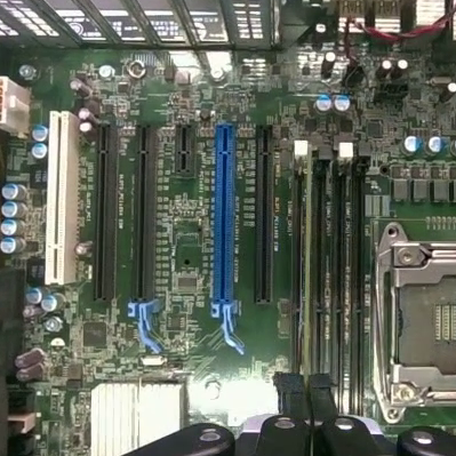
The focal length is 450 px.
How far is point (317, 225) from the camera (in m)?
0.234
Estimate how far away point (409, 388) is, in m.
0.228
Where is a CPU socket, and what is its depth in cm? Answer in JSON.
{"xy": [449, 344], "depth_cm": 23.1}
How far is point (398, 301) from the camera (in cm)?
23.1
